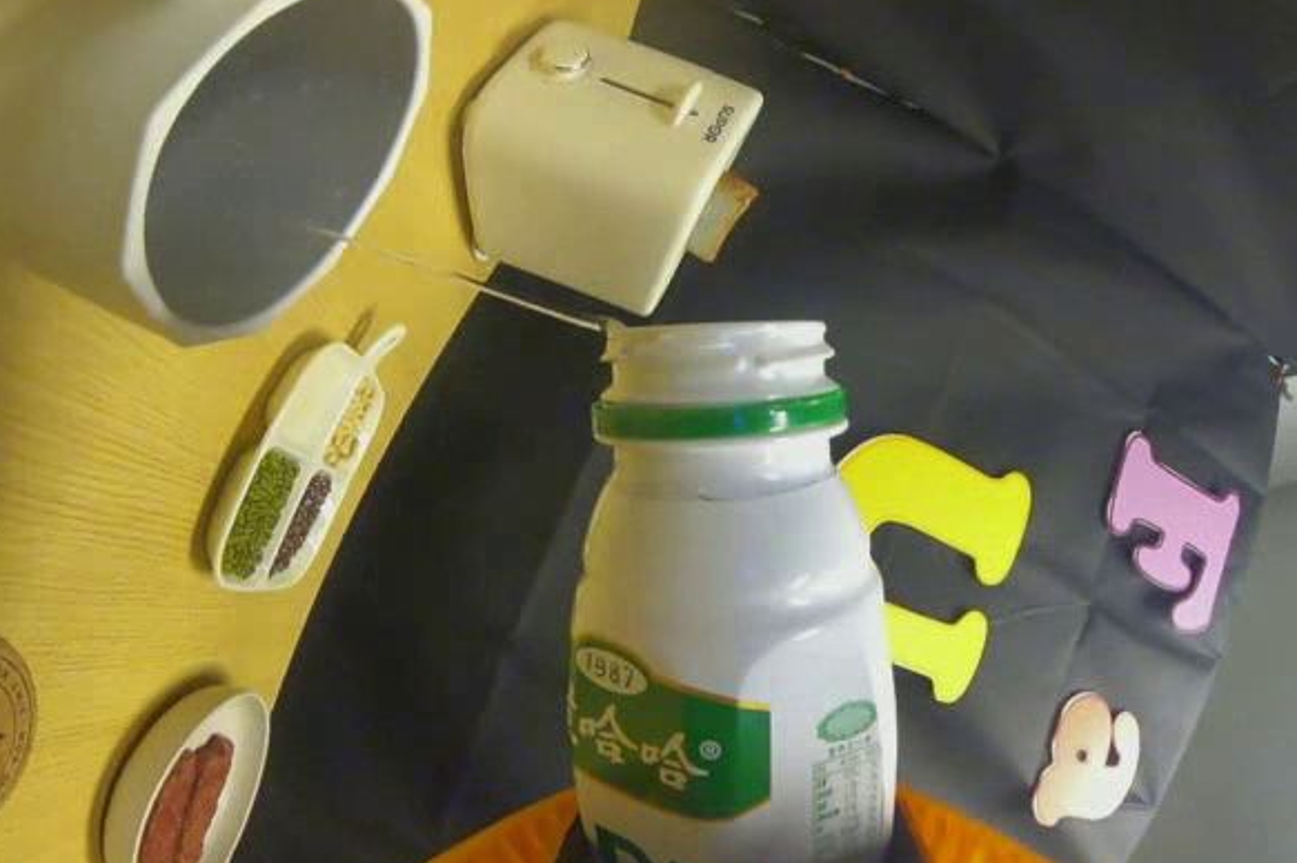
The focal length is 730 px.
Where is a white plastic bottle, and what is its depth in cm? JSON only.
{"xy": [728, 655], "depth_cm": 9.9}
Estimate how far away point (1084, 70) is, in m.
0.871
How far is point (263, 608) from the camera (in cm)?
51.3
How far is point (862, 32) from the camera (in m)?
0.936
